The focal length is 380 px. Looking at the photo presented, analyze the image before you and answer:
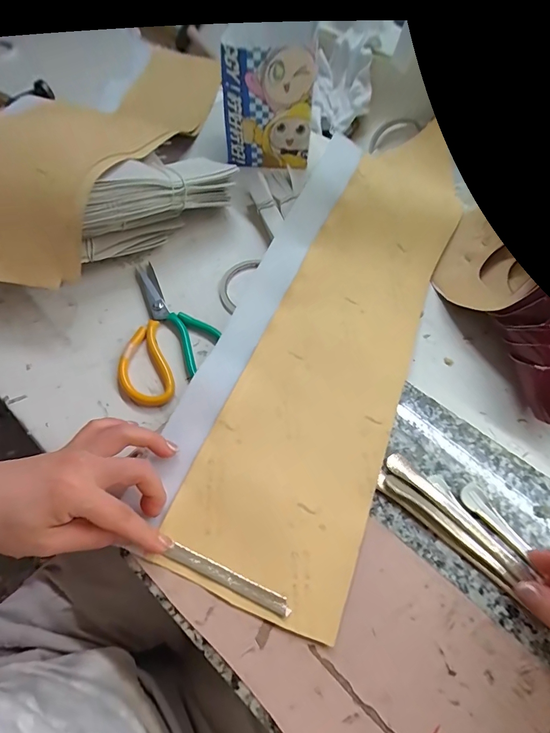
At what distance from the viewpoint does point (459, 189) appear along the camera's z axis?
0.570m

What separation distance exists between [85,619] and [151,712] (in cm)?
10.3

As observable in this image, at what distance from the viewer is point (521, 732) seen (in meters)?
0.244

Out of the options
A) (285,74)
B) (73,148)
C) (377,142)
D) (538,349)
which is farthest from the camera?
(377,142)

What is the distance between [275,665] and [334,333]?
288 mm

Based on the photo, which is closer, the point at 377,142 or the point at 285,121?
the point at 285,121

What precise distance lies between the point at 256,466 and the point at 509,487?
0.709 ft

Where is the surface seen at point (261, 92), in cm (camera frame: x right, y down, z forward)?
(-1.8, -36.5, 51.1)

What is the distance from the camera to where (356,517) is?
308mm

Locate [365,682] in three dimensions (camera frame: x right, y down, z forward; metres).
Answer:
(0.060, 0.211, 0.257)

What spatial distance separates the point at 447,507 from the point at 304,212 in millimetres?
335

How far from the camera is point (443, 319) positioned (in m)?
0.449

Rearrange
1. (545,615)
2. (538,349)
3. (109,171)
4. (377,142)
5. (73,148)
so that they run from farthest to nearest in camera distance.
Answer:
(377,142) → (73,148) → (109,171) → (538,349) → (545,615)

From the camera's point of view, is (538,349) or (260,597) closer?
(260,597)

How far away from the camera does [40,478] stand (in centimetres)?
26.1

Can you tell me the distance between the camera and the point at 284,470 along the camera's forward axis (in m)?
0.327

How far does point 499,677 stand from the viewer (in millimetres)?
258

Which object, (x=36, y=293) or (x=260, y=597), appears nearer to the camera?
(x=260, y=597)

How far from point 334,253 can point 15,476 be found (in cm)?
36.5

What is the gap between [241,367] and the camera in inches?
14.85

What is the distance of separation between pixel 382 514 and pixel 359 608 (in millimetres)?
70

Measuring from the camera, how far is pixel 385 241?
18.14 inches

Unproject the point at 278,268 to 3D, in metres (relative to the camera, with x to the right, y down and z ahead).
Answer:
(0.004, -0.108, 0.420)
